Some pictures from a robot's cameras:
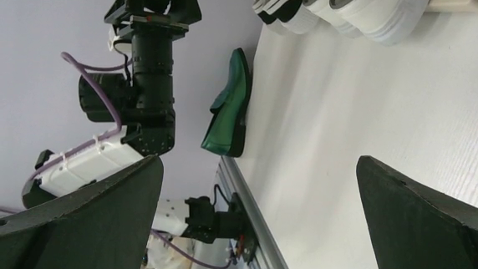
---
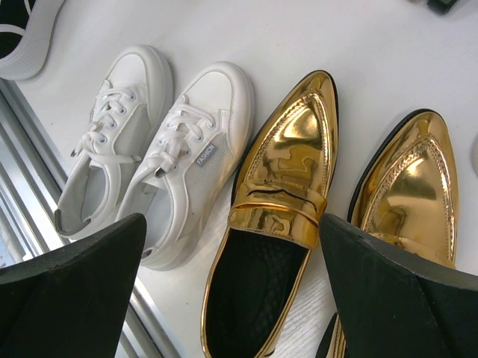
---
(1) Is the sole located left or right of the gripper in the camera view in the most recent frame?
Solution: left
